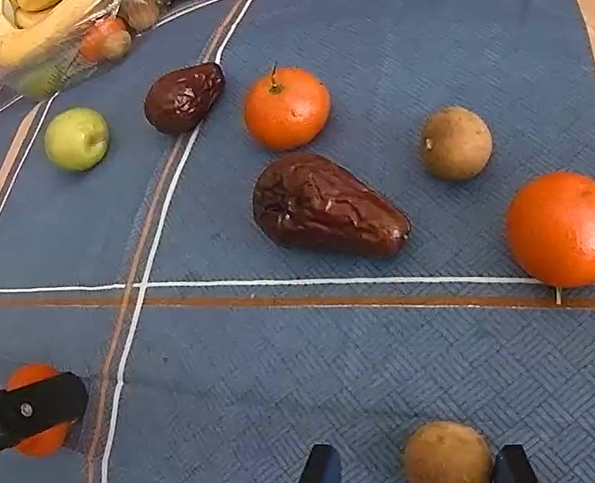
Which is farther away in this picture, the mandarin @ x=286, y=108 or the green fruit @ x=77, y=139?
green fruit

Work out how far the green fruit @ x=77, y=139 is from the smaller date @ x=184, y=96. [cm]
7.8

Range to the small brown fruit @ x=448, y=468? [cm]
10.4

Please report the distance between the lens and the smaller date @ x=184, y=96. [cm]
23.1

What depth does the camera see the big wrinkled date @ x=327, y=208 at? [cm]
15.1

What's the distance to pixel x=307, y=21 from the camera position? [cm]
24.8

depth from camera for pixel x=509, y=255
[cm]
14.2

